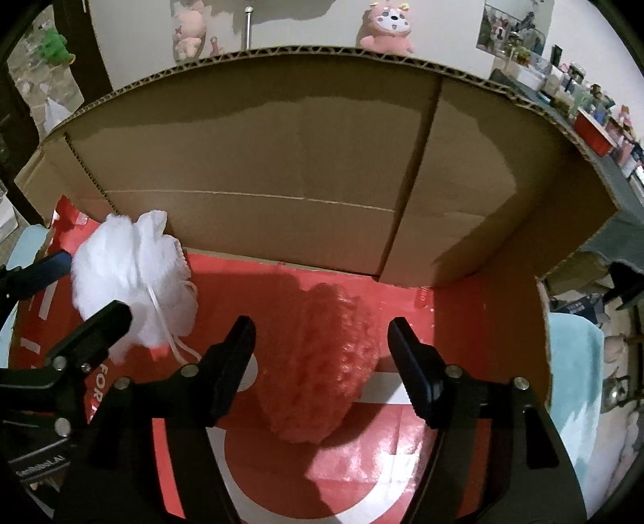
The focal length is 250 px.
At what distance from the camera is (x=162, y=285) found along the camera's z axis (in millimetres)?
136

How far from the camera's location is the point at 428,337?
0.148m

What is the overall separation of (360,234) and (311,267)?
0.052 meters

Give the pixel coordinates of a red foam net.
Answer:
(322, 363)

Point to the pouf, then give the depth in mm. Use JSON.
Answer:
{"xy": [133, 282], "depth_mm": 121}

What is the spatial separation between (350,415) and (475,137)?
0.502ft

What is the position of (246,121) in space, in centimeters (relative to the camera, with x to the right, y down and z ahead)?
(-2.8, -5.2, 8.3)

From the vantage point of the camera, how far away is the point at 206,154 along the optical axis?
0.325 feet

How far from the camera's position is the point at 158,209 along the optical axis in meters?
0.142

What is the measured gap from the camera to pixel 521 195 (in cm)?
8.1

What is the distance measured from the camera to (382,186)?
10.1 centimetres

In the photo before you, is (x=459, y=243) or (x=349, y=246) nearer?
(x=459, y=243)

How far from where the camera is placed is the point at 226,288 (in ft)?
0.545

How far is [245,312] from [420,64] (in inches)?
6.37

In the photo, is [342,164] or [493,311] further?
[493,311]

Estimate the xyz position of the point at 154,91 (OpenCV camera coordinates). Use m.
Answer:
(-0.069, -0.069, 0.069)

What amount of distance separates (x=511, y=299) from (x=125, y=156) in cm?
22.7

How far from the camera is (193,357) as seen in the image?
0.461ft

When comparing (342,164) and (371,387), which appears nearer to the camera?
(342,164)
